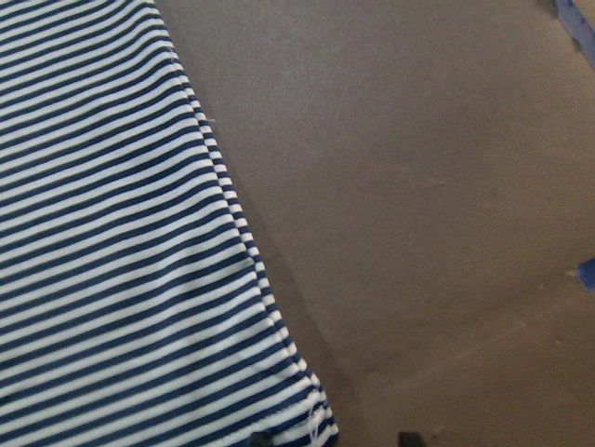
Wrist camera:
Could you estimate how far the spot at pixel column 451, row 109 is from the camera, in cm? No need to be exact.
18
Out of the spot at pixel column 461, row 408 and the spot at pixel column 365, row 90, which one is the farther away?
spot at pixel column 365, row 90
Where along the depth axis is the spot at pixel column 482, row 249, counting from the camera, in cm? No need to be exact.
17
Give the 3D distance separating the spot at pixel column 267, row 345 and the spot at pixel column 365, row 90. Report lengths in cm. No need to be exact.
11
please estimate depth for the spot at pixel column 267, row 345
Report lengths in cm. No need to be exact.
15
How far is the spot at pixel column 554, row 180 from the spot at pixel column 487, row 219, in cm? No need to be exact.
3
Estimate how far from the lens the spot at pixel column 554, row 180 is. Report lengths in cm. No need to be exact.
17
